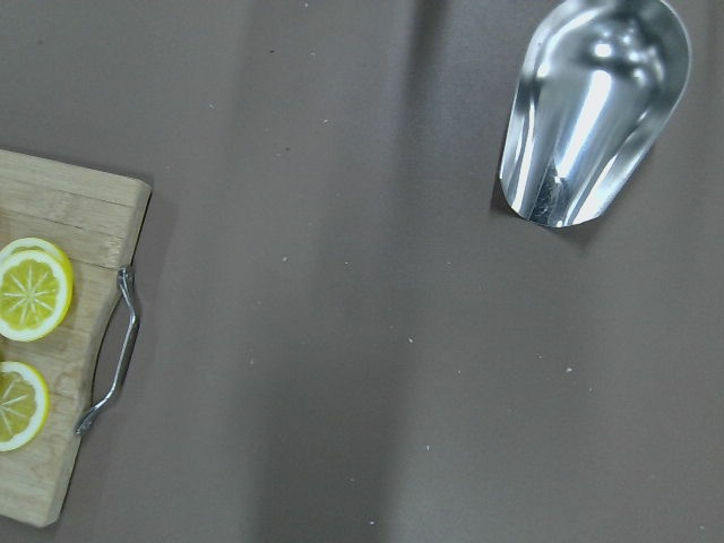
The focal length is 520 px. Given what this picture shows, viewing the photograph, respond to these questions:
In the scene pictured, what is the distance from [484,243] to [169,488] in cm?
27.4

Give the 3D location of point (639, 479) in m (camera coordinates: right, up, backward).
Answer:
(0.171, -0.130, -0.324)

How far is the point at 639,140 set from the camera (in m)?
0.33

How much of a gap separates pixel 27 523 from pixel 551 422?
35.8 centimetres

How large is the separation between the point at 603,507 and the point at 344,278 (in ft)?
0.72

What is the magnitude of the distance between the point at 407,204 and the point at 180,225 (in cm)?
16.6

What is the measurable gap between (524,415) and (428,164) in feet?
0.59

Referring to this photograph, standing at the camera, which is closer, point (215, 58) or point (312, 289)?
point (312, 289)

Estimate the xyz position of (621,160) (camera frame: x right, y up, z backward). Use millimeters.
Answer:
(164, 70, -332)

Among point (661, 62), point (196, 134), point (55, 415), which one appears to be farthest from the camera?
point (196, 134)

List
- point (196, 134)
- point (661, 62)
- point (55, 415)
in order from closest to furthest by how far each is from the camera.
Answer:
point (661, 62)
point (55, 415)
point (196, 134)

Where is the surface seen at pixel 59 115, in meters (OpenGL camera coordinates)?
(-0.237, 0.120, -0.407)

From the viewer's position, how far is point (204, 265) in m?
0.38

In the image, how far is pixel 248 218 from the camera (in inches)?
14.84

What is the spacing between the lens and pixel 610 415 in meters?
0.33

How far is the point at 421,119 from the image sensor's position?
371mm

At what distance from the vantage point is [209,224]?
38.0 centimetres

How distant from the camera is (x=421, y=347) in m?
0.35

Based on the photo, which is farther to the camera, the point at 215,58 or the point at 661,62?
the point at 215,58

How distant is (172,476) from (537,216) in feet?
1.00

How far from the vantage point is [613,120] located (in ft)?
1.09

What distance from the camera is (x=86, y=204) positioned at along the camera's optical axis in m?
0.38

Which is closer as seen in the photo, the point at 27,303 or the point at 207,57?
the point at 27,303
